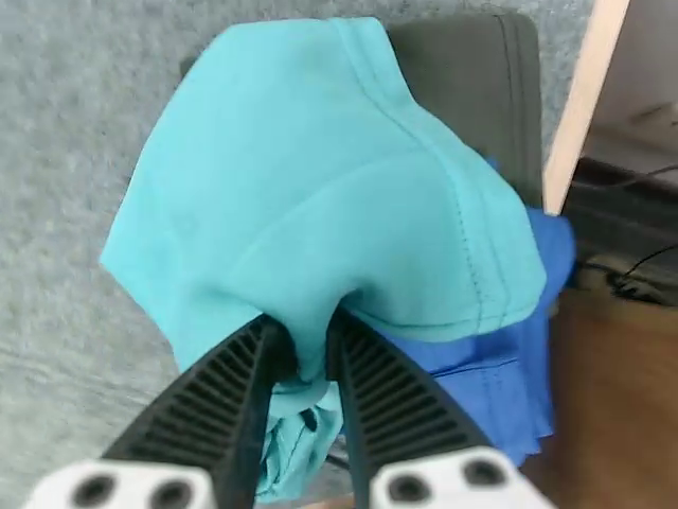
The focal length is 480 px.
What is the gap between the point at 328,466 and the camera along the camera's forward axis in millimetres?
261

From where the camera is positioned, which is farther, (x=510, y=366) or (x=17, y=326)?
(x=17, y=326)

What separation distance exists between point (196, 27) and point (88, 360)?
0.191m

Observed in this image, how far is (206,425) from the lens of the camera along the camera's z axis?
0.293 feet

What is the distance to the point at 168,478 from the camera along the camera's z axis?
0.075 metres

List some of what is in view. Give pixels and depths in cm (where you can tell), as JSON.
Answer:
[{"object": "blue shirt", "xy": [499, 361], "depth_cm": 21.6}, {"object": "dark shirt", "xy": [465, 74], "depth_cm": 23.4}, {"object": "teal shirt", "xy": [319, 192]}]

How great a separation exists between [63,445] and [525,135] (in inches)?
11.90

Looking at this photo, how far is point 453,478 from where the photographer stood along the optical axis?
2.97 inches

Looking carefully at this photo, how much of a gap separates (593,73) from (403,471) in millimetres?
233

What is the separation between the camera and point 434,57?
0.235 meters

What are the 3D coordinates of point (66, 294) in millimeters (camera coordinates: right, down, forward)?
(-149, 26, 270)

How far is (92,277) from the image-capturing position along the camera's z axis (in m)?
0.268

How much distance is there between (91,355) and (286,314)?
0.625ft

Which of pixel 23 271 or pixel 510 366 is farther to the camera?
pixel 23 271

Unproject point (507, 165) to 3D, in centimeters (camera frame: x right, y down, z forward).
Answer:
(8.6, -4.0, 23.6)

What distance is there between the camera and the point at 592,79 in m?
0.238

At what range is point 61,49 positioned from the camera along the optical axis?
0.262m
